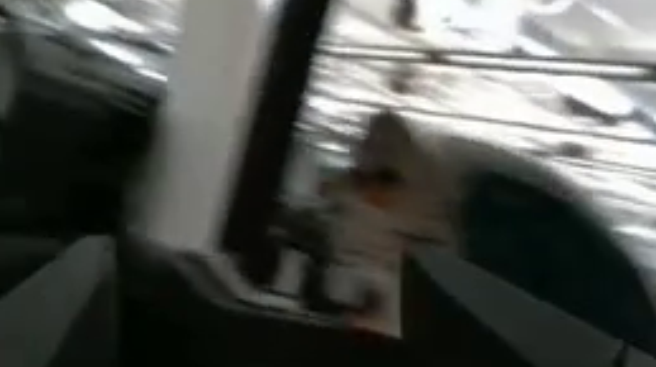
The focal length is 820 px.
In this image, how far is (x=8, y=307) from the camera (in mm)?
80

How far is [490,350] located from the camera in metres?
0.086

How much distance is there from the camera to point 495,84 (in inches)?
165.57

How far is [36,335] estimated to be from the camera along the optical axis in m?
0.074

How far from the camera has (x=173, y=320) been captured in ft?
0.814

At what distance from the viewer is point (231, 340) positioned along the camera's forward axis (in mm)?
251

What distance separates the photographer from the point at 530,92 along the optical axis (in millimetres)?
4230

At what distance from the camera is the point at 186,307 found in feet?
0.821

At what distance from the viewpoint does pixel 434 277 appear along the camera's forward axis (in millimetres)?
98
